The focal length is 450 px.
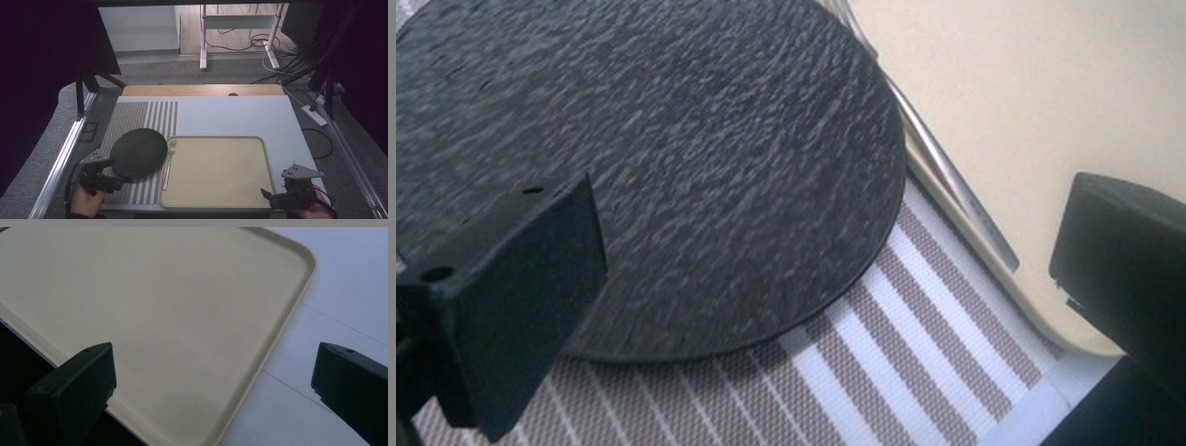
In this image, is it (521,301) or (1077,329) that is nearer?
(521,301)

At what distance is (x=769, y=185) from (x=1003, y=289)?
12.0 cm

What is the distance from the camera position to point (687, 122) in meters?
0.201

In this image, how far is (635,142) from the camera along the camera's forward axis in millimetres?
191

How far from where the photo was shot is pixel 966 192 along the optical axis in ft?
0.737

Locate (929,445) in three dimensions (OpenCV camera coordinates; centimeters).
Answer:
(5.3, 8.5, 16.9)

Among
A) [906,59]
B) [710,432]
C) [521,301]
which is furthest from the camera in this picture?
[906,59]

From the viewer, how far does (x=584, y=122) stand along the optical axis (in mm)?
189

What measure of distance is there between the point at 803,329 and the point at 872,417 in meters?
0.043

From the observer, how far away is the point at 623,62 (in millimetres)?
207

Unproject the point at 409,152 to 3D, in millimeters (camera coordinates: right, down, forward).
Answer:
(-135, -25, 161)

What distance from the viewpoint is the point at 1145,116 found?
288 millimetres

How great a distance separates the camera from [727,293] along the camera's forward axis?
0.161 m

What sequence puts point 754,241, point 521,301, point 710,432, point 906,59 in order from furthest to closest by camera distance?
point 906,59 > point 754,241 > point 710,432 > point 521,301

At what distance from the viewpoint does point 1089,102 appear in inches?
11.08

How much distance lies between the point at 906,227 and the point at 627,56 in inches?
5.97

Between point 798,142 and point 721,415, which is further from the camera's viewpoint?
point 798,142

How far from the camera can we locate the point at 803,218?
0.602 ft

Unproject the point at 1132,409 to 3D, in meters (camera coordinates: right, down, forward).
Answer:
(0.152, 0.083, 0.195)

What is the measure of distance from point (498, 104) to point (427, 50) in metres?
0.033

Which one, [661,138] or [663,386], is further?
[661,138]

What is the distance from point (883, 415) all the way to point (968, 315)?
0.061m

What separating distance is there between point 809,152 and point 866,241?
5.0 centimetres
